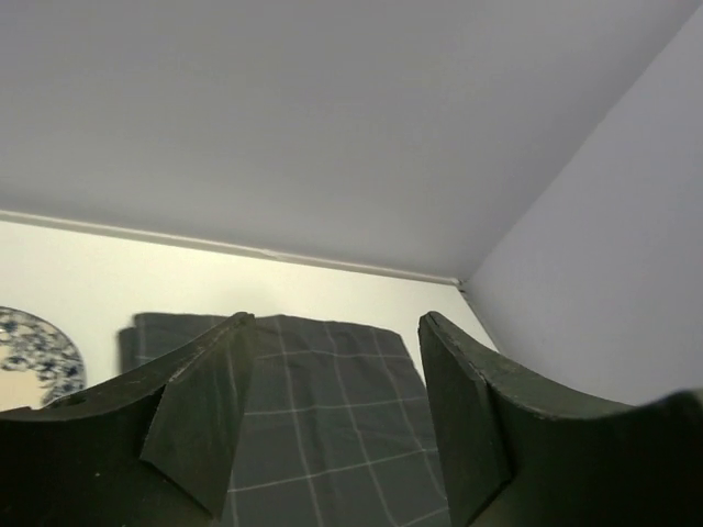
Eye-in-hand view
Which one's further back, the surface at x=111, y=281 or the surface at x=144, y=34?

the surface at x=111, y=281

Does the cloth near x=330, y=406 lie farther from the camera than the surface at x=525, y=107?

no

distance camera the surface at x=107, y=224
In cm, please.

68.7 cm

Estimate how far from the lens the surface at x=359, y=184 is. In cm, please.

80.0 cm

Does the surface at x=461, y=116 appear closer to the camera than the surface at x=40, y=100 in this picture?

no

